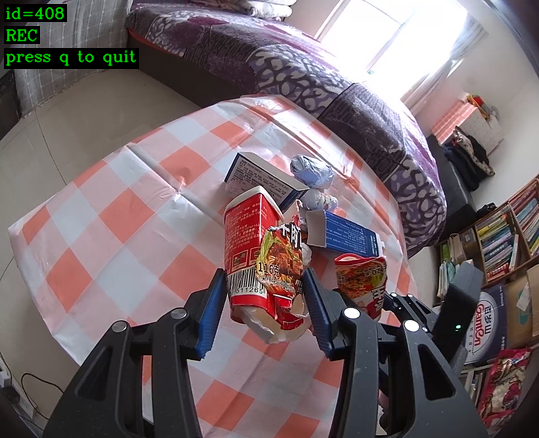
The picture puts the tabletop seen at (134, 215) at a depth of 8.4 inches.
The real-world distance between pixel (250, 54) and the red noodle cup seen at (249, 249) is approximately 25.3 inches.
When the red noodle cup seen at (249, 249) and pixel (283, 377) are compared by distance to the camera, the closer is the red noodle cup seen at (249, 249).
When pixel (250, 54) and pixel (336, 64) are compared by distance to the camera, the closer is pixel (250, 54).
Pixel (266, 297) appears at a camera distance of 3.9 inches.
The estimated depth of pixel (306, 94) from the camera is 19.4 inches.
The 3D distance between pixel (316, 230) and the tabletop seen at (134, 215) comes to 9.0 inches.
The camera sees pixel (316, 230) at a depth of 10.4 inches.
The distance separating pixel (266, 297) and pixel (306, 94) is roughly 22.5 inches.
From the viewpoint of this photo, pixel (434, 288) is 34.9 inches away.
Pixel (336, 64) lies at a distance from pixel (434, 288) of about 53.9 inches.
